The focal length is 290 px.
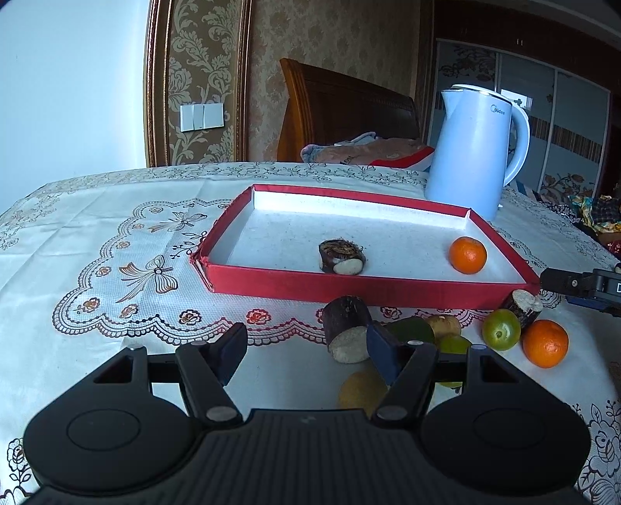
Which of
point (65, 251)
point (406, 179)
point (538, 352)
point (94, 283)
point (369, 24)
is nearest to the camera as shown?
point (538, 352)

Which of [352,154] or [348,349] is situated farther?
[352,154]

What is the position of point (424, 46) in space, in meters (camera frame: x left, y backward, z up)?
(-1.198, -2.216, 2.182)

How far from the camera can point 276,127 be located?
1220 mm

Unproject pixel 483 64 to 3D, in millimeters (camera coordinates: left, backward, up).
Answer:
(-2145, -2449, 2362)

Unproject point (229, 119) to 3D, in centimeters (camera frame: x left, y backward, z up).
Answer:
(28.6, -95.6, 51.1)

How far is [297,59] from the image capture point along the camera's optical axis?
3.767ft

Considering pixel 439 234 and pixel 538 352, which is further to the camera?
pixel 439 234

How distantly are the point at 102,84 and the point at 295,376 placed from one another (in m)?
0.923

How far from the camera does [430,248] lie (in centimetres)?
32.5

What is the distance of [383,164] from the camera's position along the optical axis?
1198 mm

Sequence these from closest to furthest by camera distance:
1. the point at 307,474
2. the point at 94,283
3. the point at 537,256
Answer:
the point at 307,474, the point at 94,283, the point at 537,256

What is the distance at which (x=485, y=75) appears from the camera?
8.223 feet

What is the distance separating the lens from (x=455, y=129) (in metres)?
0.415

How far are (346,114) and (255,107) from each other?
568 millimetres

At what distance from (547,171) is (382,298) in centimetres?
369.8

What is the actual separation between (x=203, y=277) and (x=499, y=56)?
3998 mm

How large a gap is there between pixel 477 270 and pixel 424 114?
3234 millimetres

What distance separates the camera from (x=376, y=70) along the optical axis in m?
1.739

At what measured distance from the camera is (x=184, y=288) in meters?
0.232

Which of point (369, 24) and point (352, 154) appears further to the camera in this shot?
point (369, 24)

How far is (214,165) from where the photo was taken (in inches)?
23.43

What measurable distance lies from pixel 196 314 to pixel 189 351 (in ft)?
0.422
